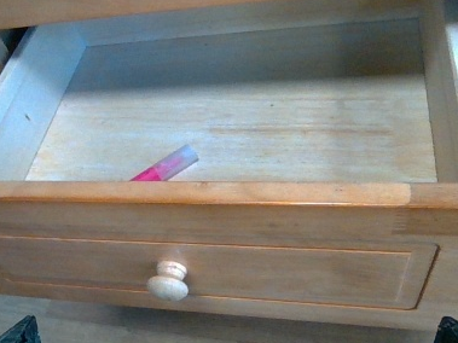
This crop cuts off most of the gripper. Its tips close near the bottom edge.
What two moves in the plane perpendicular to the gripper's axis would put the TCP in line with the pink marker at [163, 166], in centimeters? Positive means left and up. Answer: [+3, -9]
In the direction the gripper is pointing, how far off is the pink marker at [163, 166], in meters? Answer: 0.28
